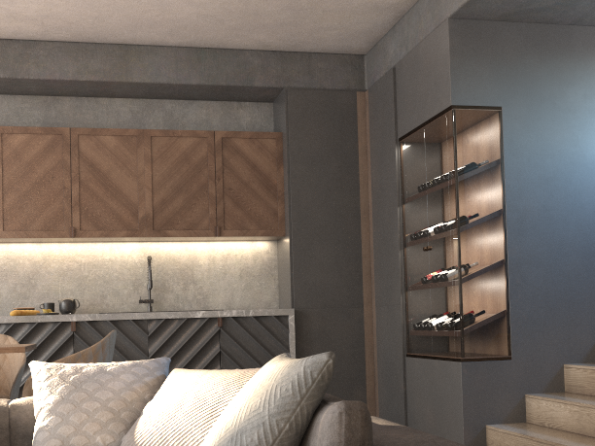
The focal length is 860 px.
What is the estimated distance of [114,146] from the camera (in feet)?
22.5

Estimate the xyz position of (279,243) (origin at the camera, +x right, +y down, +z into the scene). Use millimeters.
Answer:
(-153, 177, 7316)

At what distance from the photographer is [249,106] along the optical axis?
750 cm

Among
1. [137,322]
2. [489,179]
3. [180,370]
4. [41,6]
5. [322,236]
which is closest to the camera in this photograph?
[180,370]

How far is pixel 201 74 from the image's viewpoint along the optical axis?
6942 mm

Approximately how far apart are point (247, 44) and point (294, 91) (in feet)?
1.74

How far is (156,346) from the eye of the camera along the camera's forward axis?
652cm

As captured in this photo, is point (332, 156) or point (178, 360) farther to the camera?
point (332, 156)

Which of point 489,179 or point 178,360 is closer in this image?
point 489,179

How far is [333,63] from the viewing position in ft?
23.6

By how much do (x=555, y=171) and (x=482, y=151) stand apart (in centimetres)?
52

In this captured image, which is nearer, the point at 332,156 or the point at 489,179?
the point at 489,179

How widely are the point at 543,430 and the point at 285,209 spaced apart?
2.94m

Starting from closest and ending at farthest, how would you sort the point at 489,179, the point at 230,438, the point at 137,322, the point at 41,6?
the point at 230,438, the point at 489,179, the point at 41,6, the point at 137,322

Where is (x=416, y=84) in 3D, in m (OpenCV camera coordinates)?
(0.84, -0.97, 6.12)

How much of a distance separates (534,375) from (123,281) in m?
3.42

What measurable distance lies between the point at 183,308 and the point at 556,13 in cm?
368

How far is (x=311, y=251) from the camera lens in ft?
22.8

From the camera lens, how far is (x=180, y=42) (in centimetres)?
683

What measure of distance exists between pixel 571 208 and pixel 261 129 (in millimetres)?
2908

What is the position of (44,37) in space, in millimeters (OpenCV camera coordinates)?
(-1915, -1397, 6632)

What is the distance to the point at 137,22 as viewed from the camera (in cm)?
638

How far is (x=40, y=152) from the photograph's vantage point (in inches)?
265
